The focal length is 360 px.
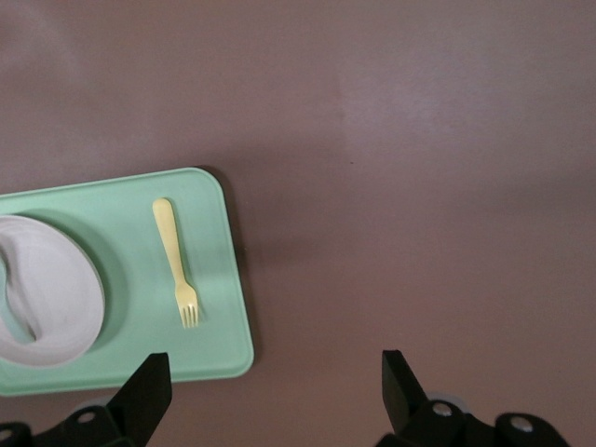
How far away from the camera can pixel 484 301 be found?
42.0cm

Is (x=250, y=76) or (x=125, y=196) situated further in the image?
(x=125, y=196)

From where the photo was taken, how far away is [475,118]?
370mm

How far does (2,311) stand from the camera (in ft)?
1.501

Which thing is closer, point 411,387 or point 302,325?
point 411,387

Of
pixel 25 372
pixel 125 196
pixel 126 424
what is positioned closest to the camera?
pixel 126 424

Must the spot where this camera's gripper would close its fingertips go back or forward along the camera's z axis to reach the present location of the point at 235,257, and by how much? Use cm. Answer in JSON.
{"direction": "forward", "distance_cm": 25.5}

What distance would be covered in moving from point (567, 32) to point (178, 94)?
392 millimetres

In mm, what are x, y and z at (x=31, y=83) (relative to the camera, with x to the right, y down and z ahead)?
(-294, -155, 390)

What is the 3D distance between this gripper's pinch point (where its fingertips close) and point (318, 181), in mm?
259

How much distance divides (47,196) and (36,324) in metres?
0.174

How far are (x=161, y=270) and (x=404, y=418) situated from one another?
376mm

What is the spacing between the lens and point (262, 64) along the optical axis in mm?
370

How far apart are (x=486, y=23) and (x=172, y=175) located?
35.7 cm

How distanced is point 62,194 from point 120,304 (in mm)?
149

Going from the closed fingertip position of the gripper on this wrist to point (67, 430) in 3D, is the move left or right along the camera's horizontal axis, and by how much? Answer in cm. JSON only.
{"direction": "left", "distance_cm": 5.3}

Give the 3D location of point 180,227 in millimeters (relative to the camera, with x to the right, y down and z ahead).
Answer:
(-139, 3, 418)

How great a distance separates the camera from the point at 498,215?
394 mm

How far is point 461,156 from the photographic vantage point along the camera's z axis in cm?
38.0

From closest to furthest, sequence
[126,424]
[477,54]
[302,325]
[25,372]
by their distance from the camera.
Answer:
[126,424], [477,54], [302,325], [25,372]

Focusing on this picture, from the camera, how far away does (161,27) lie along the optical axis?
367 millimetres

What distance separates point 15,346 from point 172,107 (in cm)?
38.2

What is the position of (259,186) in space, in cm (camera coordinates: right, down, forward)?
(-4.6, -4.3, 40.3)

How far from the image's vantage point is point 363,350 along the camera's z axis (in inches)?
17.58

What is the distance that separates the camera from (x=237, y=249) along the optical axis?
1.390 feet

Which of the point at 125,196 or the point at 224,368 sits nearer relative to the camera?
the point at 125,196

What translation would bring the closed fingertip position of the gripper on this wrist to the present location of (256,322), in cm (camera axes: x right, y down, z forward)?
(-4.3, 6.1, 28.3)
